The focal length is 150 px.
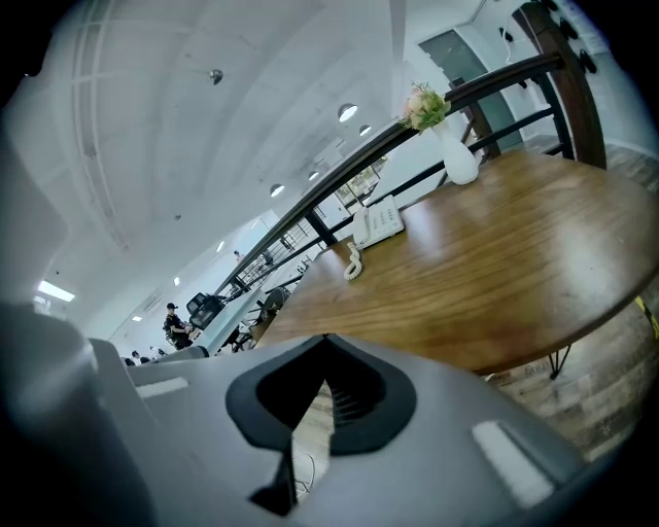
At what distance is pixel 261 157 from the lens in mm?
3456

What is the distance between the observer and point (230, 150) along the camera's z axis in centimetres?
267.4

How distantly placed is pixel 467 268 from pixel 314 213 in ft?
2.366

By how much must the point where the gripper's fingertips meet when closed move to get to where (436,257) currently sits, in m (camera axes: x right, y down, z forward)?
(0.190, -0.056, 0.128)

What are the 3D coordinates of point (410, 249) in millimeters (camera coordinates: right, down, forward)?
(174, -22, 309)

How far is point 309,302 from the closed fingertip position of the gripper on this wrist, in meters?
0.335

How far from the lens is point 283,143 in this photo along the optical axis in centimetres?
341.6

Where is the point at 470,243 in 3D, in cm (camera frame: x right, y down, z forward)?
(23.1, -2.7, 20.2)

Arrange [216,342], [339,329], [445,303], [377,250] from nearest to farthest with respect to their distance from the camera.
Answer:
1. [445,303]
2. [339,329]
3. [377,250]
4. [216,342]

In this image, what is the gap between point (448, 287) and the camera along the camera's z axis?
7.06 inches

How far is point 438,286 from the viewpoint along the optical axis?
19.2cm

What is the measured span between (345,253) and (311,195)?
14.39 inches

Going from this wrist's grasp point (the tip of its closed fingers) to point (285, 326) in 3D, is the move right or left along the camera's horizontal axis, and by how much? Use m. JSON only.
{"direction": "left", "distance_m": 0.109}

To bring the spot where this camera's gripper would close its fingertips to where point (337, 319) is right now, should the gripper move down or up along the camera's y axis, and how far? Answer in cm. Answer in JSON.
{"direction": "down", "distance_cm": 6.1}

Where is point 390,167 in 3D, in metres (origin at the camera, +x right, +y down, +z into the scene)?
(0.748, -1.118, 1.644)

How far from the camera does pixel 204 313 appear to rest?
1.689 metres

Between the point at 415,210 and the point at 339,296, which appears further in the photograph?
the point at 415,210

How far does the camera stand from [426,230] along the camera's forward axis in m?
0.319

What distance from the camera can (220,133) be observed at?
218.3 cm

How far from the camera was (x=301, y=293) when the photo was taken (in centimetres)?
52.3

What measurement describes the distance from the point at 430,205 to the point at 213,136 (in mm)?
3794

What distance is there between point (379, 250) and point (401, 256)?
0.095 metres

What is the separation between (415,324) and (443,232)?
0.209m

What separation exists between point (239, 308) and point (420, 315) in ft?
3.839

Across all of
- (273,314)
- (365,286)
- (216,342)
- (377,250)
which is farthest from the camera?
(273,314)

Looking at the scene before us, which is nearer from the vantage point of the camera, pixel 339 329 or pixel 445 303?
pixel 445 303
